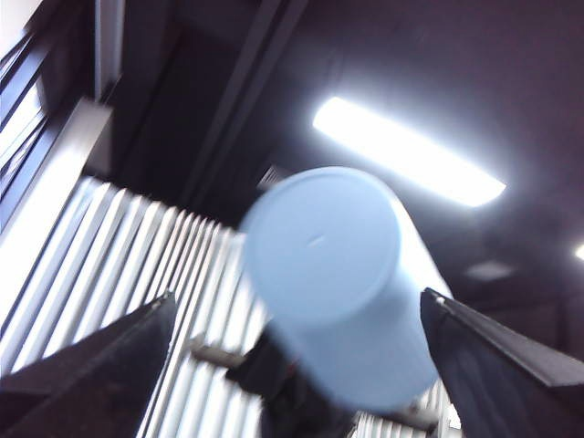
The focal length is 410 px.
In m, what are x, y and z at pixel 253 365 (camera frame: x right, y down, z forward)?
(-0.035, 0.111, 0.315)

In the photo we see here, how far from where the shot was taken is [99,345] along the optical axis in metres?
0.094

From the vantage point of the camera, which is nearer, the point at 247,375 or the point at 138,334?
the point at 138,334

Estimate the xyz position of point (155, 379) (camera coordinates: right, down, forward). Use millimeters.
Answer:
(-40, 44, 116)

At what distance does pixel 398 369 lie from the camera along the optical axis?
15.3 centimetres

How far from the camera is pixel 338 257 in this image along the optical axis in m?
0.146

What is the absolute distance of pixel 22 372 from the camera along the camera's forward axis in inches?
3.26

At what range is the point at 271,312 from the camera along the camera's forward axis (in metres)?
0.150

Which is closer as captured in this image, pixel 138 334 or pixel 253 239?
pixel 138 334

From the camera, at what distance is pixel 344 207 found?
0.501ft

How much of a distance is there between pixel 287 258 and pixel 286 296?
0.014 metres

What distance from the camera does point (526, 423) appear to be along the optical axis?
0.083 meters

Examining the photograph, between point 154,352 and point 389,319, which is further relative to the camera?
point 389,319

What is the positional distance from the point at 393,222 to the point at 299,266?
0.123ft

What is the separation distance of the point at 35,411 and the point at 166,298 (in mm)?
52

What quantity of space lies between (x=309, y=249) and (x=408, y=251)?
35 millimetres

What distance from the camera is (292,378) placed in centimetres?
30.7

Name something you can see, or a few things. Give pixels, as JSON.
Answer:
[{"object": "long bright ceiling light", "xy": [407, 151]}]
